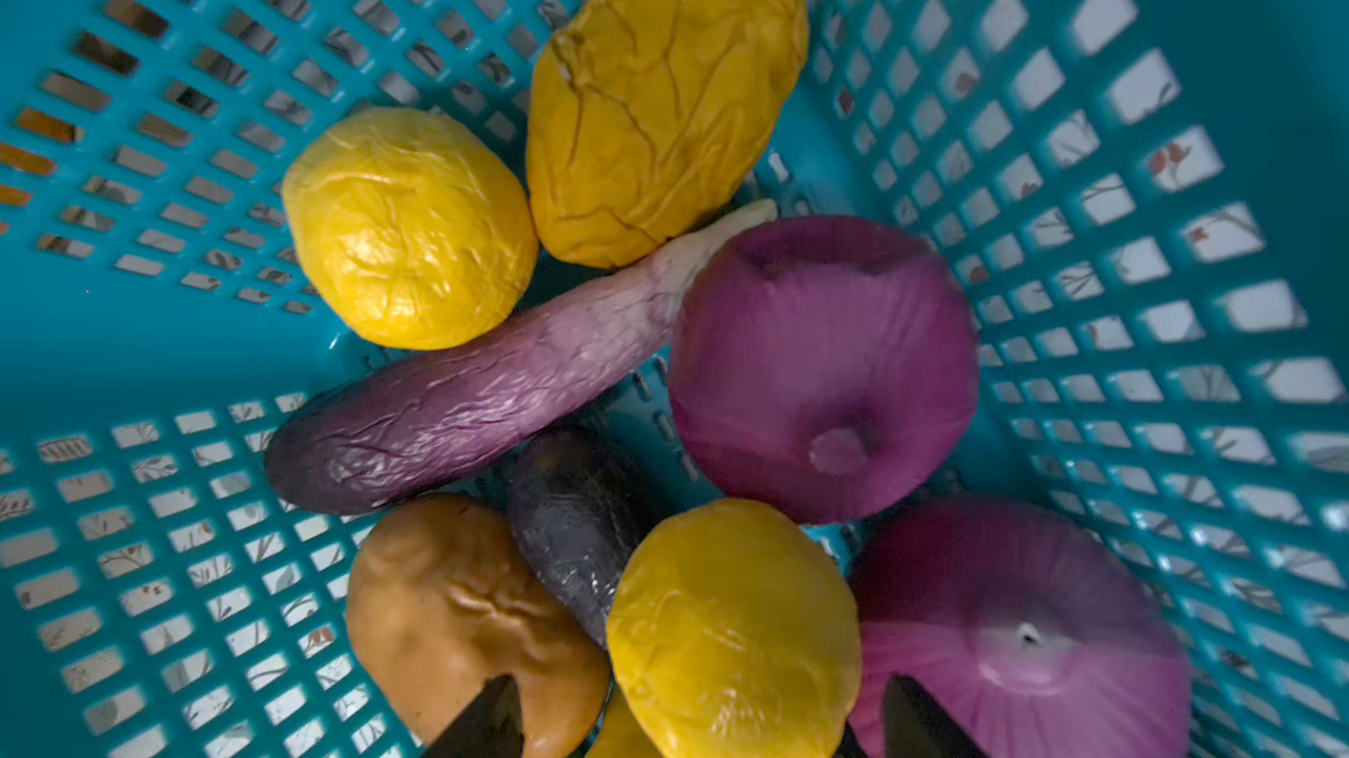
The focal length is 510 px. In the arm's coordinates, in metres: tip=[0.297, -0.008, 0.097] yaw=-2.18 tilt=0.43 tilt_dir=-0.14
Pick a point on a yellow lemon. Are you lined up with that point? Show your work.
Yellow lemon: at (734, 623)
Going straight down, the gripper lands at: (700, 705)
Offset right in the image: about 0.006 m
Offset up in the image: about 0.014 m
Image right, in the arm's axes = (cos(yaw), sin(yaw)) = (cos(-2.18), sin(-2.18)) = (-0.572, -0.820)
Image up, in the arm's axes = (-sin(yaw), cos(yaw)) = (0.820, -0.572)
Move = offset right * image right + offset up * image up = 0.006 * (-0.572, -0.820) + 0.014 * (0.820, -0.572) = (0.008, -0.013) m
Target = tip + move = (0.297, -0.008) + (0.008, -0.013) = (0.305, -0.021) m
Distance to move = sqrt(0.008^2 + (-0.013)^2) = 0.015 m
Lined up (within 0.02 m)? 0.015 < 0.02, so yes
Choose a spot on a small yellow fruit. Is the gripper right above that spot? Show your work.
Small yellow fruit: at (404, 201)
Going straight down, the gripper lands at: (700, 705)
Offset right in the image: about -0.073 m
Offset up in the image: about 0.094 m
Image right, in the arm's axes = (cos(yaw), sin(yaw)) = (cos(-2.18), sin(-2.18)) = (-0.572, -0.820)
Image up, in the arm's axes = (-sin(yaw), cos(yaw)) = (0.820, -0.572)
Move = offset right * image right + offset up * image up = -0.073 * (-0.572, -0.820) + 0.094 * (0.820, -0.572) = (0.119, 0.006) m
Target = tip + move = (0.297, -0.008) + (0.119, 0.006) = (0.416, -0.002) m
Distance to move = sqrt(0.119^2 + 0.006^2) = 0.119 m
Lined up (within 0.02 m)? 0.119 >= 0.02, so no
